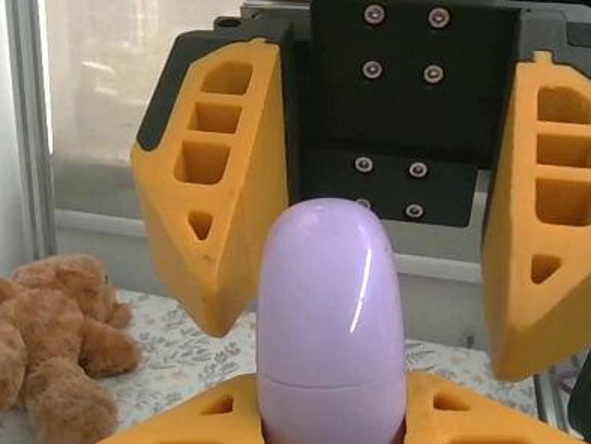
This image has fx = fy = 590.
**Question:** I want to know how far the case at column 333, row 354 is from point column 194, row 329. Report lengths in cm. Format: JSON
**Answer:** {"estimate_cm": 70.3}

**Question:** Can you tell how far point column 395, row 294 is from the camera? Report lengths in cm. Format: JSON
**Answer:** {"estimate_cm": 8.1}

**Question:** distance camera the case at column 333, row 354
Report lengths in cm. Format: JSON
**Answer:** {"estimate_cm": 7.2}

**Question:** Distance from camera to point column 455, row 159 minus distance to point column 383, row 287: what is it? Report lengths in cm. Format: JSON
**Answer:** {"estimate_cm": 8.6}

